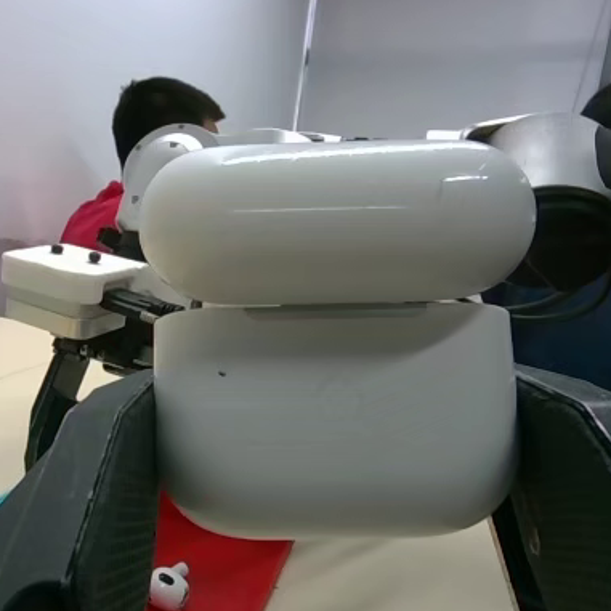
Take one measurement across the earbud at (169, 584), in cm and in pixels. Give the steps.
True size ≈ 1.5 cm
Edges: (169, 568), (169, 610)
Size in the image = 610 − 568 = 42 px
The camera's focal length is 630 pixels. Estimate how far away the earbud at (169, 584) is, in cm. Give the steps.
Depth = focal length × true size / size in the image = 630 × 1.5 / 42 = 22.5 cm
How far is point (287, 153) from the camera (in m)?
0.08
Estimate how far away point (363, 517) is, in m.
0.08
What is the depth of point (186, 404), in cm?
8.8
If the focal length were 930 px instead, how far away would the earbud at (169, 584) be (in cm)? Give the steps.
Depth = focal length × true size / size in the image = 930 × 1.5 / 42 = 33.2 cm
